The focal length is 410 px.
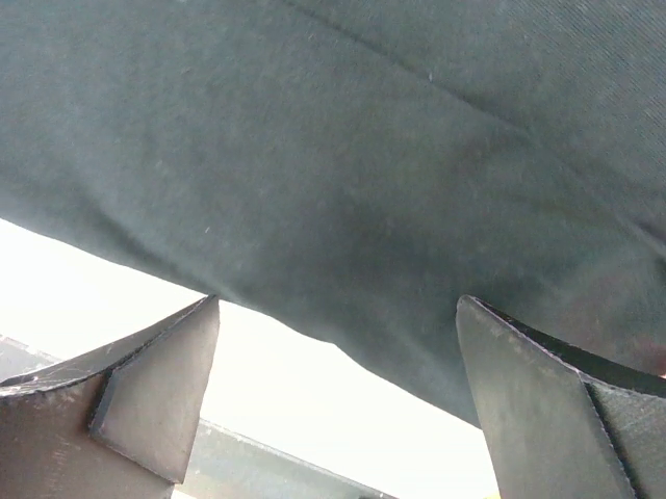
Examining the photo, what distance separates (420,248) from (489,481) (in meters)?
0.169

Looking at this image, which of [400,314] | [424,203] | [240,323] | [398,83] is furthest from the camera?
[240,323]

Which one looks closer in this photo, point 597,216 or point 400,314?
point 597,216

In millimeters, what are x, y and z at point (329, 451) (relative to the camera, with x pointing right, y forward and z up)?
(-7, 250, -120)

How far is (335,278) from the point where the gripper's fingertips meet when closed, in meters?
0.022

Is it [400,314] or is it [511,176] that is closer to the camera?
[511,176]

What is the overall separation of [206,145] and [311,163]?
0.126ft

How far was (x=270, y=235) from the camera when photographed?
16.3 centimetres

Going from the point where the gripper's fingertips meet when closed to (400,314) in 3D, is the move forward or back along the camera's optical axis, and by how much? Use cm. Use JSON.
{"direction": "forward", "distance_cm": 2.5}

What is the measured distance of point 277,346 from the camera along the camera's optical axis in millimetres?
202

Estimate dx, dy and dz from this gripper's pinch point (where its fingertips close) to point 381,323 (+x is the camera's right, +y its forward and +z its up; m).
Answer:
(0.019, 0.030, -0.012)

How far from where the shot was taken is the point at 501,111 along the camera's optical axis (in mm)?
120

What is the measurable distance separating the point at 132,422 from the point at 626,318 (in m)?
0.167

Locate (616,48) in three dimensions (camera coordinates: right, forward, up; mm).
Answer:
(72, 106, 54)

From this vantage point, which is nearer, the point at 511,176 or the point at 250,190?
the point at 511,176

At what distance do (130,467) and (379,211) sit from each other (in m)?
0.104

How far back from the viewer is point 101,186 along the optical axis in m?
0.165

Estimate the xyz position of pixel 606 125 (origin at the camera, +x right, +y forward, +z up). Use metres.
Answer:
(0.076, 0.116, 0.038)

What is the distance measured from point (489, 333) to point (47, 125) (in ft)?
0.568

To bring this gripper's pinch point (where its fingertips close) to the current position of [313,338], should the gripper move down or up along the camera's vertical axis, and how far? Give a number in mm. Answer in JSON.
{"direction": "down", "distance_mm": 21}

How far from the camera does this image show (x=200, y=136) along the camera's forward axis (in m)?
0.143

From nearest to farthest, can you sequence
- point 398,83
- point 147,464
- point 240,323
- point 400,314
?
point 147,464 → point 398,83 → point 400,314 → point 240,323

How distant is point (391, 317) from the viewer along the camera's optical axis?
0.577 ft

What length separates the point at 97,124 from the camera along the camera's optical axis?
0.487 feet

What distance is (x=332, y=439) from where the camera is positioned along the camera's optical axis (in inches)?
9.52

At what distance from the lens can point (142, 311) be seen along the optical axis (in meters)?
0.207

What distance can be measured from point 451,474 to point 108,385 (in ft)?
0.730
